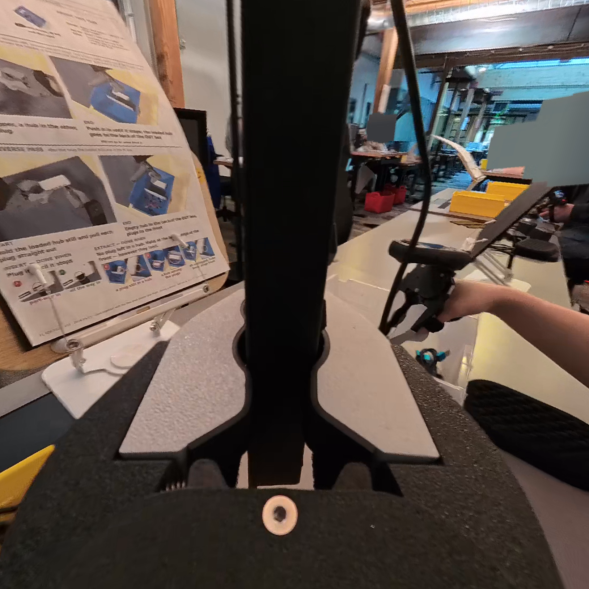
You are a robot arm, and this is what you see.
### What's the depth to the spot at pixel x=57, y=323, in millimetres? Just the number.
315

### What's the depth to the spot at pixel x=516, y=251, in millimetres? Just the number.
1283

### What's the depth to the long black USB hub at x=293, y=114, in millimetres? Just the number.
57

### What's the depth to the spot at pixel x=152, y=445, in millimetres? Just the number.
60

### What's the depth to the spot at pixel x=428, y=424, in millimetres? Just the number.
69

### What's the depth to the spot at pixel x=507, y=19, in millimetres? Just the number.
4690

